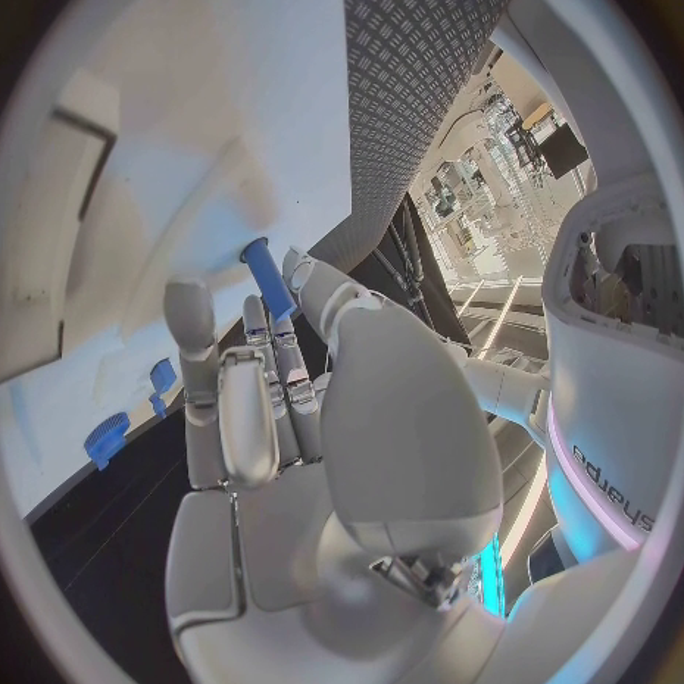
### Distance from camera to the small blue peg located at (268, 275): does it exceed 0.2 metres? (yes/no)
No.

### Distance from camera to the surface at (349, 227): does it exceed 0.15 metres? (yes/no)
Yes.

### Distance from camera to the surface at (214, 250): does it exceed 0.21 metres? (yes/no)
No.

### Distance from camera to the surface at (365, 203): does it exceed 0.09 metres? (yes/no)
Yes.

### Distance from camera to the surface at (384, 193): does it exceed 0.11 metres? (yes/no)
Yes.

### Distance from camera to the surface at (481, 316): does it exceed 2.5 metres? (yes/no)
Yes.

